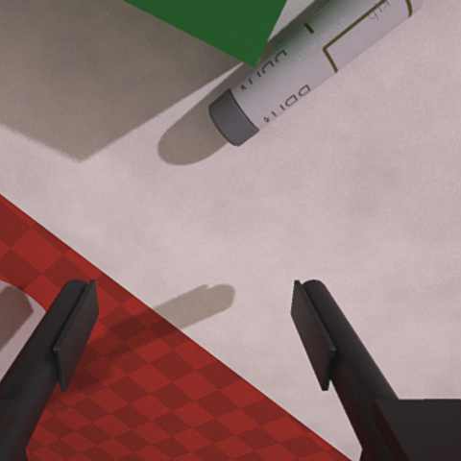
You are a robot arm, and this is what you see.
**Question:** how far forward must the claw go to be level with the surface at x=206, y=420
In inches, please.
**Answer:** 2.0 in

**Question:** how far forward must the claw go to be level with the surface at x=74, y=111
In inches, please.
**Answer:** 1.3 in

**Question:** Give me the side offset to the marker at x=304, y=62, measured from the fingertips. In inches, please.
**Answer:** right by 1.3 in

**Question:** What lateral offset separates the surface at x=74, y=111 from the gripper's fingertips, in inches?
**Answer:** left by 1.9 in

